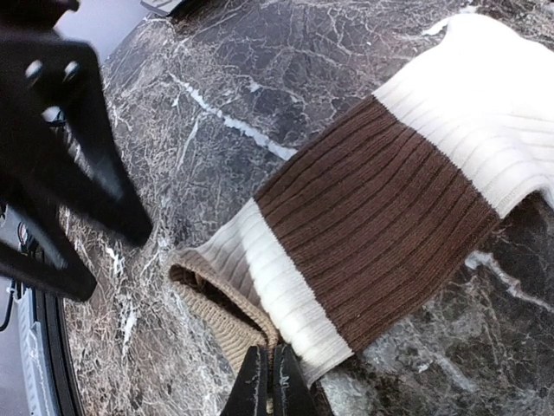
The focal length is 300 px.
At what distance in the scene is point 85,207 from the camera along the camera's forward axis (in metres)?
0.074

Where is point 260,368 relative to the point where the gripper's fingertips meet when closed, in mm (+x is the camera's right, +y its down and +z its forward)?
(-3, -6, -16)

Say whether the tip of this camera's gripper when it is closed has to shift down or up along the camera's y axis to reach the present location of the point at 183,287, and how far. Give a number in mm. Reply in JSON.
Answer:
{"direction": "up", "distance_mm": 22}

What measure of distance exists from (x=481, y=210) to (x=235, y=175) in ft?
0.348

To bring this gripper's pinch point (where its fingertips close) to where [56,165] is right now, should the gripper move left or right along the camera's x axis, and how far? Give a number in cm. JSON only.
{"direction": "left", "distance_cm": 5.6}

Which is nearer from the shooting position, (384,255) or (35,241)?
(384,255)

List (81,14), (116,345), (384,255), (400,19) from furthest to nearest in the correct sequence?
(81,14) → (116,345) → (400,19) → (384,255)

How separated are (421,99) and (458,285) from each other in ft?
0.228

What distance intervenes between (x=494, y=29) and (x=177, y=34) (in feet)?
0.901

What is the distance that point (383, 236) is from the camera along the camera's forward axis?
8.9cm

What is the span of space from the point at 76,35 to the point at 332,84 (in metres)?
0.482

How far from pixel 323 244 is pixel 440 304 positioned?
4.4 cm

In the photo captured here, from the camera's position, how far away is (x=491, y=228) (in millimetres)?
70

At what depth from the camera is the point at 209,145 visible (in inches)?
6.28

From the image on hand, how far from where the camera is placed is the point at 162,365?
4.86 inches

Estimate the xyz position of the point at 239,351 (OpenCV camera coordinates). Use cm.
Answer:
(-1.1, 5.3, 10.1)

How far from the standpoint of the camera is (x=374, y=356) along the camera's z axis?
0.083 meters

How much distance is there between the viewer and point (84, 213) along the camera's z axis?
0.075 m

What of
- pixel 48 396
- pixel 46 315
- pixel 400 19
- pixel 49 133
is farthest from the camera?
pixel 46 315

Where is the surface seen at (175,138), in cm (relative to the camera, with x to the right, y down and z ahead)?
(-6.0, -4.5, 18.0)

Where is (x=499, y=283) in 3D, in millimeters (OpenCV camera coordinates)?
(71, 23, 71)

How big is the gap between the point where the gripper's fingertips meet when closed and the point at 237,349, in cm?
1.4

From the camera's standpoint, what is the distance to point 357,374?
8.4cm

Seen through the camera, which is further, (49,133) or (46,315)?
(46,315)

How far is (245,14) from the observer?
20.2cm

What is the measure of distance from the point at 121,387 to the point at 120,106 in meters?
0.246

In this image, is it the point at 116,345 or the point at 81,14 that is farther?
the point at 81,14
